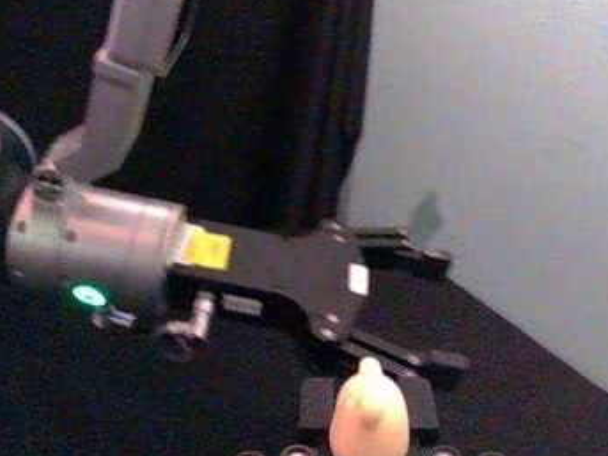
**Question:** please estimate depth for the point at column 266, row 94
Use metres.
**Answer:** 0.99

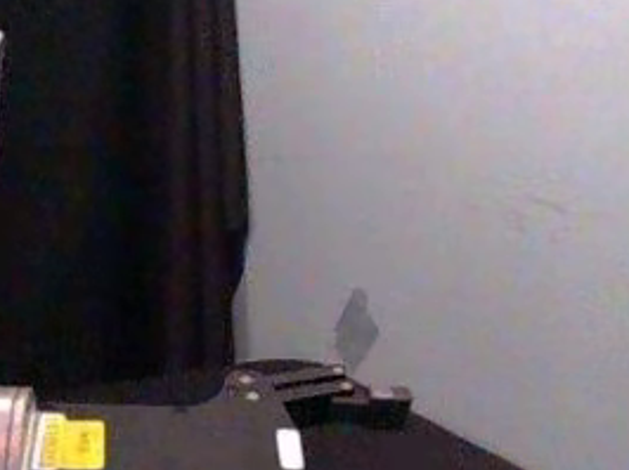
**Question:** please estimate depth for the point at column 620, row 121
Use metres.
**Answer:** 0.55

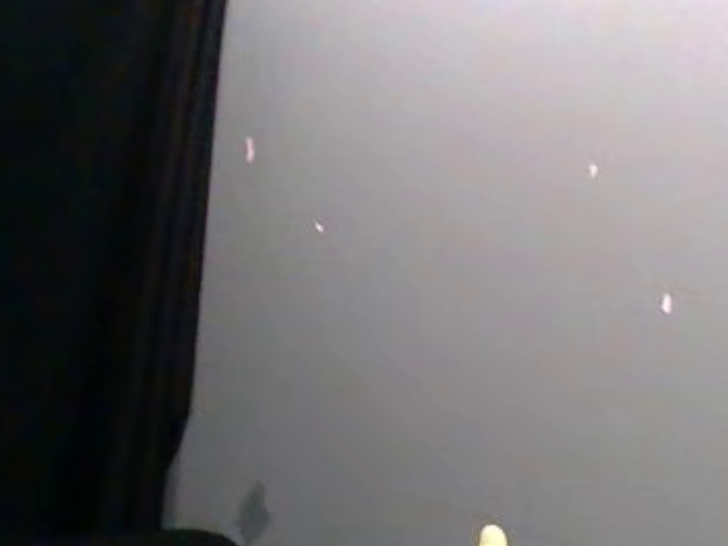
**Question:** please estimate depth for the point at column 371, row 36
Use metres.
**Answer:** 0.81

